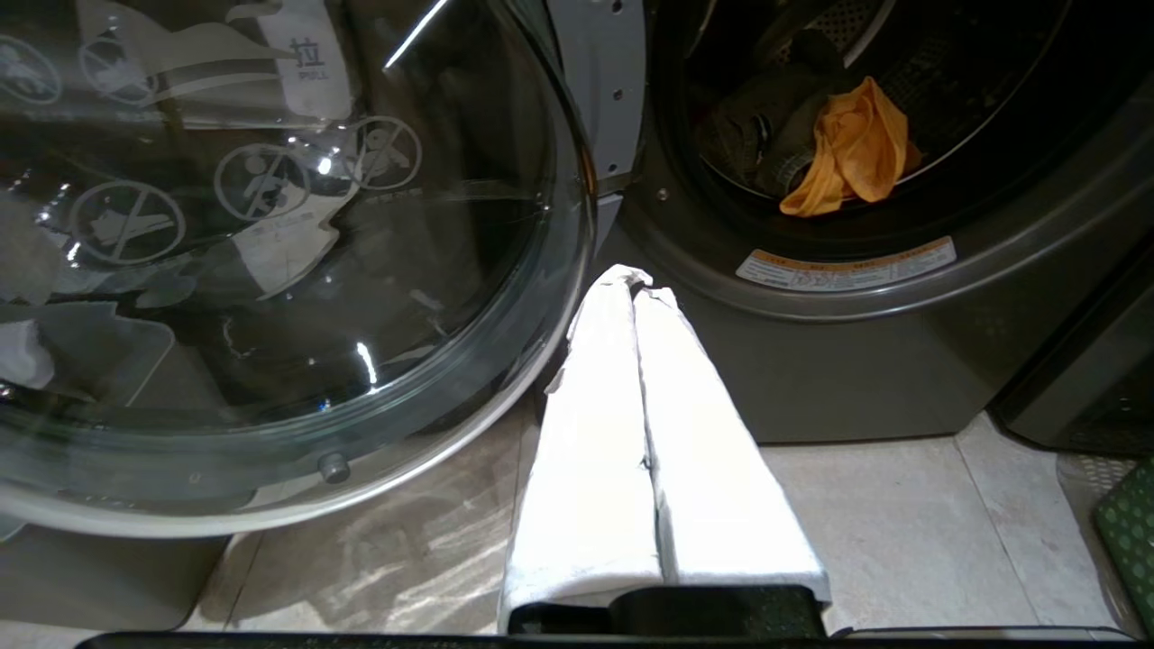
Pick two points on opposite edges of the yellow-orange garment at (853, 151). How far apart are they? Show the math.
Actual span ≈ 16.3 cm
Endpoints: (793, 215), (896, 107)
Span in pixels = √((896 - 793)² + (215 - 107)²) = 149 px
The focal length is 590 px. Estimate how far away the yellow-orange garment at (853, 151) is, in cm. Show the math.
Depth = focal length × actual span / span in pixels = 590 × 16.3 / 149 = 64.5 cm
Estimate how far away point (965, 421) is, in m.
0.876
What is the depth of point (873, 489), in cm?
85.7
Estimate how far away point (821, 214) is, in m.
0.694
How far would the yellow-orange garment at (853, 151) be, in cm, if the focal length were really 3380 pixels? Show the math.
Depth = focal length × actual span / span in pixels = 3380 × 16.3 / 149 = 369.8 cm
